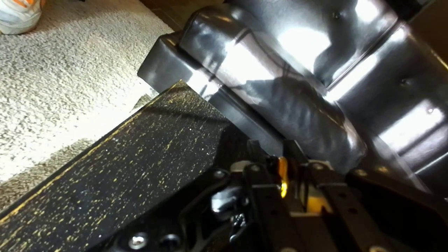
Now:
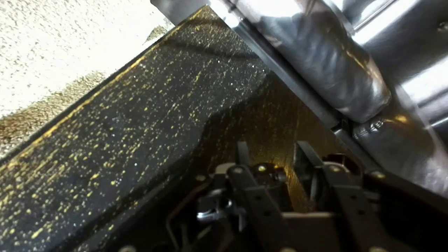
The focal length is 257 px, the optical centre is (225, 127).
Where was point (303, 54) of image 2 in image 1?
[279, 114]
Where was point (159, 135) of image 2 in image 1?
[126, 204]
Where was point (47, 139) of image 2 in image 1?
[13, 217]
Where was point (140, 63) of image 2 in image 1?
[113, 137]
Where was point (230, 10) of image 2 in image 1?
[210, 79]
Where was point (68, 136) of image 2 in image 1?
[35, 212]
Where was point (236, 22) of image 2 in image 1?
[215, 88]
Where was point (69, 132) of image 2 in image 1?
[36, 209]
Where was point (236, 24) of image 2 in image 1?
[216, 90]
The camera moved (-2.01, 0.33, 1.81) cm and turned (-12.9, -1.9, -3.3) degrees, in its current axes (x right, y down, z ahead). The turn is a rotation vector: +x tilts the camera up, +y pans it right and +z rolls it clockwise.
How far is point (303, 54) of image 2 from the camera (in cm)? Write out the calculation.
Same point in image 1: (279, 114)
Lens distortion: small
With the camera's turn undone = (279, 114) rotated by (12.9, 1.9, 3.3) degrees = (293, 58)
Parallax in x = 293 - 303 = -10 px
Pixels from centre = 293 - 225 = 68 px
Depth = (focal length × move right - pixels from centre × move ahead) / parallax = (257 × (-2.01) - 68 × 1.81) / (-10) = (-516.57 - 123.08) / (-10) = -639.65 / (-10) = 64.0 cm
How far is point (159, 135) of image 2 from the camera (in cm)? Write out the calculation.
Same point in image 1: (126, 204)
Lens distortion: small
With the camera's turn undone = (126, 204) rotated by (12.9, 1.9, 3.3) degrees = (137, 138)
Parallax in x = 137 - 159 = -22 px
Pixels from centre = 137 - 225 = -88 px
Depth = (focal length × move right - pixels from centre × move ahead) / parallax = (257 × (-2.01) - (-88) × 1.81) / (-22) = (-516.57 - (-159.28)) / (-22) = -357.29 / (-22) = 16.2 cm
